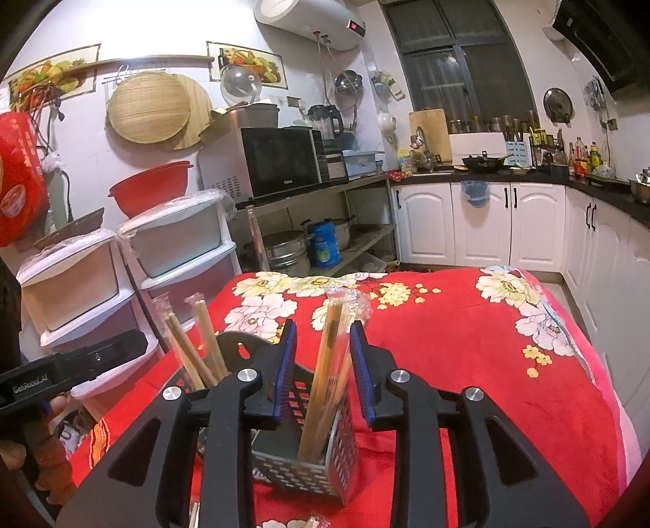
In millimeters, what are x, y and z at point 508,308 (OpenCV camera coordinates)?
(328, 74, 349)

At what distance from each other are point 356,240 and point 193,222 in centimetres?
99.5

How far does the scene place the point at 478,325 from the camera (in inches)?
13.24

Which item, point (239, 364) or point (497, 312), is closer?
point (239, 364)

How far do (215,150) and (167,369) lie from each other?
0.783m

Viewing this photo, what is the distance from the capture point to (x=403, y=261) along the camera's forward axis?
182.1 centimetres

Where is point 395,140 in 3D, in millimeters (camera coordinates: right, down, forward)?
(648, -1120, 1942)

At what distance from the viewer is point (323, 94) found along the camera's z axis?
5.216ft

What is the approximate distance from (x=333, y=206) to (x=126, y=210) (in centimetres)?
141.1

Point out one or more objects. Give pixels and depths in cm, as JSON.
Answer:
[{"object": "holder", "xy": [300, 467], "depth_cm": 12.7}]

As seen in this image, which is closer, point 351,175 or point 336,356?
point 336,356

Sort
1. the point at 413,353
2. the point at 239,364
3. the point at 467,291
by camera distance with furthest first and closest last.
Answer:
the point at 467,291, the point at 413,353, the point at 239,364

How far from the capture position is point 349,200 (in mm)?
1853

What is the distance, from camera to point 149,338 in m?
0.581

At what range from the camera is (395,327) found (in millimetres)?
387

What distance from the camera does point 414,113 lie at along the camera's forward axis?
1.741 m

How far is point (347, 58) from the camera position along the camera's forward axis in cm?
154.4

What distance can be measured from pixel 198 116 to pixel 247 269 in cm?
73.8
